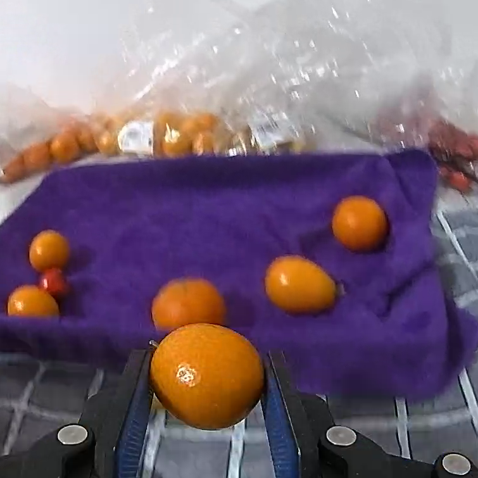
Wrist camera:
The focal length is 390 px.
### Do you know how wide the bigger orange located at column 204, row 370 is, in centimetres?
roughly 3.2 cm

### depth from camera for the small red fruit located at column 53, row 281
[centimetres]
roughly 25.9 cm

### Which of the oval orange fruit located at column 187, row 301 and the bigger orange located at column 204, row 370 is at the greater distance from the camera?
the oval orange fruit

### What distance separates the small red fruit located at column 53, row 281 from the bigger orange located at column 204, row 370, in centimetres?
roughly 19.1 cm

